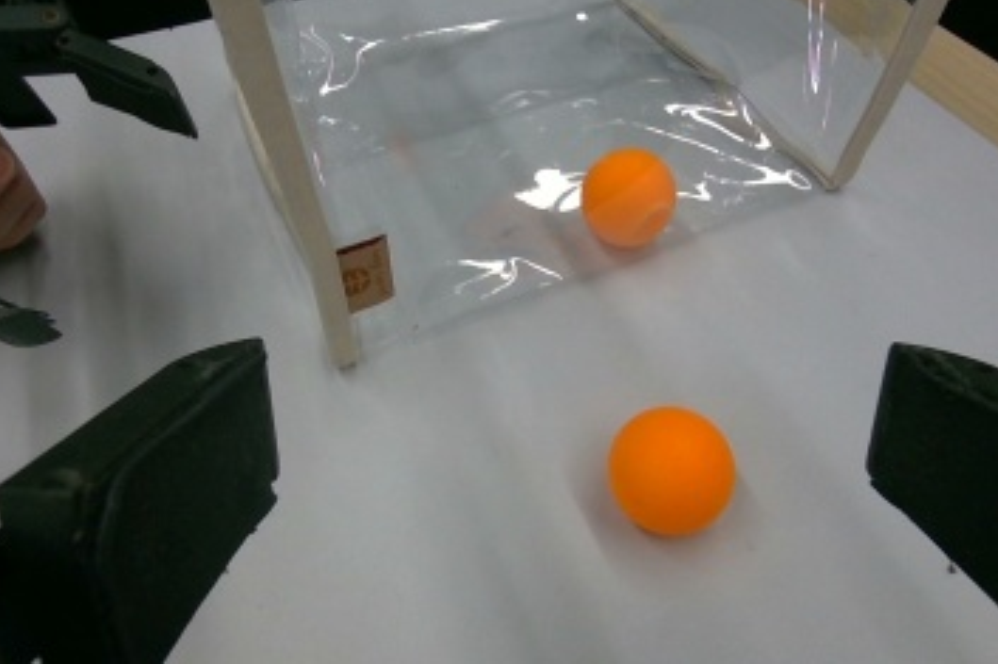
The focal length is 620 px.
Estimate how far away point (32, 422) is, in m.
0.23
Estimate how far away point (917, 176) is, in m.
0.30
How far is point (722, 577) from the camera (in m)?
0.20
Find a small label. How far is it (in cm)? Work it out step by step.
Pixel: (363, 272)
Endpoints: (342, 279), (392, 269)
Size in pixels = √((392 − 342)² + (279 − 269)²) = 51 px
Actual size ≈ 1.7 cm
Distance from the camera = focal length × actual size / size in pixels = 620 × 1.7 / 51 = 20.7 cm
